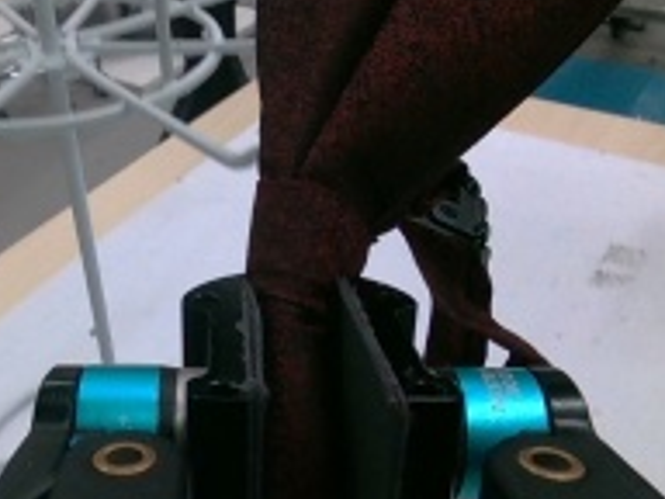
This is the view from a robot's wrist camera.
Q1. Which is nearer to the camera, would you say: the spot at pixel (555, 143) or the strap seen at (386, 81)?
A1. It's the strap seen at (386, 81).

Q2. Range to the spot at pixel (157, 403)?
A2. The depth is 3.2 inches.

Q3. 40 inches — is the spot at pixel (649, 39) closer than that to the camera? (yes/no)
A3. No.

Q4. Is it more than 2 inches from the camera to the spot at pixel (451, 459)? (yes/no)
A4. Yes.

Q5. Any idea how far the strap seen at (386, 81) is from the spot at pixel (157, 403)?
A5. Best guess: 1.8 inches.

